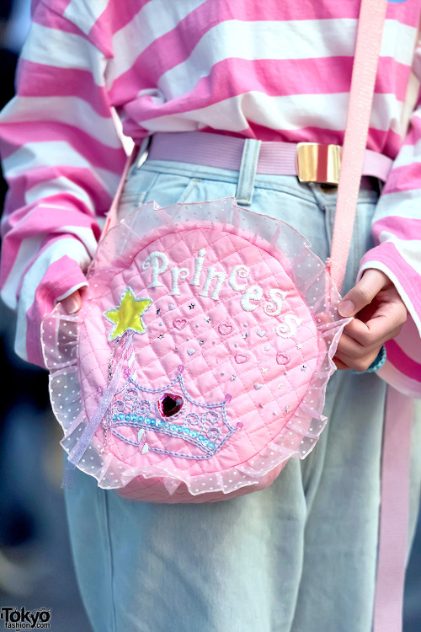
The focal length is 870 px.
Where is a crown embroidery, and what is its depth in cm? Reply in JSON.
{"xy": [169, 420], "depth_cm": 87.6}
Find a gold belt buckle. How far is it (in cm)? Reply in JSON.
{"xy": [318, 163], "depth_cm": 98.0}
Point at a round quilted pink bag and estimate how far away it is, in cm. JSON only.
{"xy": [194, 355], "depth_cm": 89.4}
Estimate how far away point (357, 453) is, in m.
1.037
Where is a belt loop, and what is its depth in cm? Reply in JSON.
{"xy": [247, 171], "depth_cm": 97.6}
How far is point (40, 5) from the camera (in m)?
1.069
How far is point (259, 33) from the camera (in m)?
0.986
